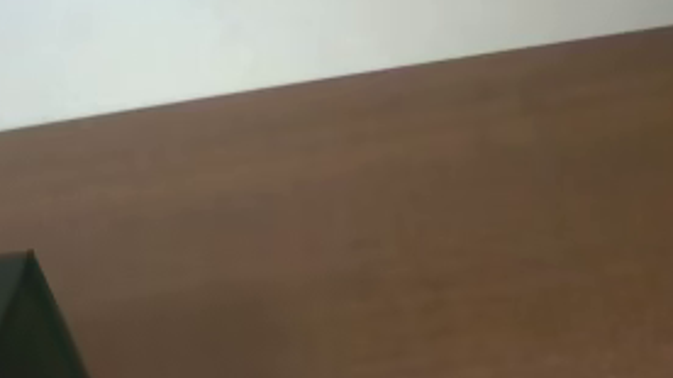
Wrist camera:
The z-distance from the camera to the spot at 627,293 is 364 mm.
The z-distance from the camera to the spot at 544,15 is 610 mm.
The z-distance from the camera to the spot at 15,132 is 637 mm.
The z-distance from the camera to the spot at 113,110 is 642 mm.
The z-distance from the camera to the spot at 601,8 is 608 mm.
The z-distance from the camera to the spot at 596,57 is 589 mm.
